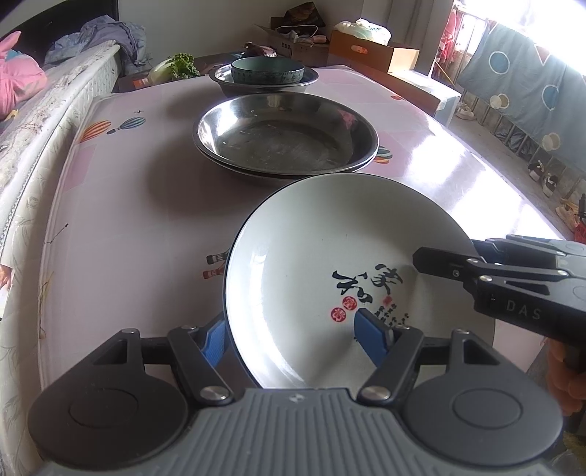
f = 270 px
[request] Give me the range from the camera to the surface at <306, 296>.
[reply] Roughly 17.1 cm.
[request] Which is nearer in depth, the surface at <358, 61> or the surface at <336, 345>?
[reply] The surface at <336, 345>.
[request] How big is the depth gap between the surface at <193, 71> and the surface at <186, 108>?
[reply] Roughly 14.1 cm.
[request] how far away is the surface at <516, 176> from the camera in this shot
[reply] Roughly 139.3 cm.
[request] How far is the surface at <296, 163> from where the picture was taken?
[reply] Roughly 27.5 cm.
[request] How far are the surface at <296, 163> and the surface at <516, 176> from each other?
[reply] Roughly 194.8 cm.
